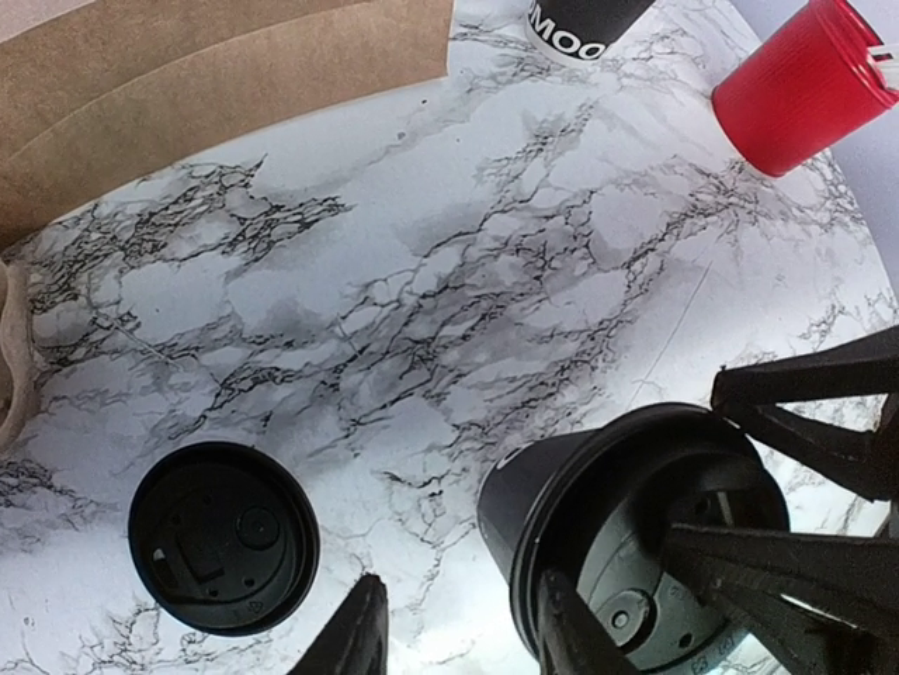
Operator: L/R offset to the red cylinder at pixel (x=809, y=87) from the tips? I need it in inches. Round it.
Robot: 10 in right
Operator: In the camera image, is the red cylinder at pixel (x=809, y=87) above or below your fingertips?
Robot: above
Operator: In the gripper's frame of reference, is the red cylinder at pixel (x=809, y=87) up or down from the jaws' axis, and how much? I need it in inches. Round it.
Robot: 6 in up
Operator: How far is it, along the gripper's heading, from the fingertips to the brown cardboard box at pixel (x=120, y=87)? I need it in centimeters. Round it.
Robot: 12 cm
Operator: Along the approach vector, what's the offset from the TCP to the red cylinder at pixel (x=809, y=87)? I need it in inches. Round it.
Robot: 10 in
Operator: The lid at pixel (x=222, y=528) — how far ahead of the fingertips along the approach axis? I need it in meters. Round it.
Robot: 0.06 m
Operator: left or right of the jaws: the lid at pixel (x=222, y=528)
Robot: left
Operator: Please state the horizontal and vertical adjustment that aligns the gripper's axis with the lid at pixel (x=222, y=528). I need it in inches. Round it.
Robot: 4 in left, 2 in down
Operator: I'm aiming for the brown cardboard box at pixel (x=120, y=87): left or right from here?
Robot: left
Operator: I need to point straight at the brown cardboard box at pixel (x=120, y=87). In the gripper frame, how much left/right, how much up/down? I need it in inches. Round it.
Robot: 6 in left, 5 in up
